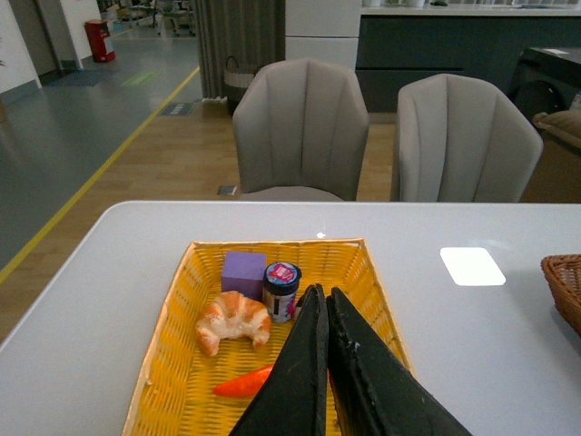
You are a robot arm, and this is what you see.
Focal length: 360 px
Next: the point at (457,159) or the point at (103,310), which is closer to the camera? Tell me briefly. The point at (103,310) sits closer.
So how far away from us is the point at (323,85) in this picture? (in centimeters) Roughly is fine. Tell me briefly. Around 111 centimetres.
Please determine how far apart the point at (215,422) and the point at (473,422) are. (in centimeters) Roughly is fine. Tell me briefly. Just about 29 centimetres.
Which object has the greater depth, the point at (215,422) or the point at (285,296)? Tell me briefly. I think the point at (285,296).
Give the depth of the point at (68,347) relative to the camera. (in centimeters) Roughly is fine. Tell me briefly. The depth is 48 centimetres.
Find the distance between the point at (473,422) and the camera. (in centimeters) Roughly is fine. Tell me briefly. Looks like 40 centimetres.
